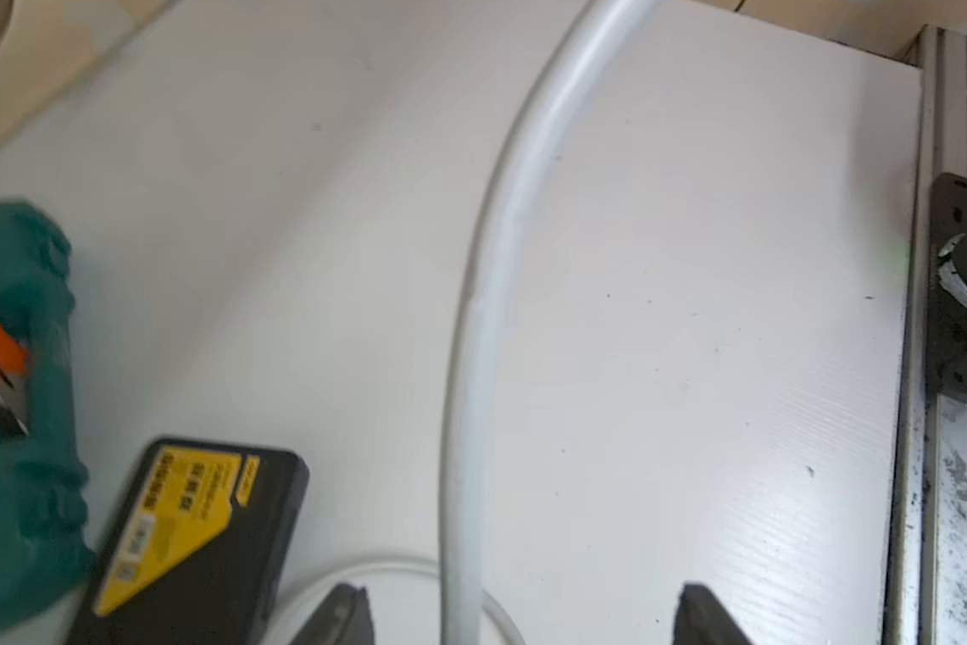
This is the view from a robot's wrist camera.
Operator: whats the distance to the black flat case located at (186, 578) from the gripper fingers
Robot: 0.271 m
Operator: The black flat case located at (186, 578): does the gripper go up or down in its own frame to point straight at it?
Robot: down
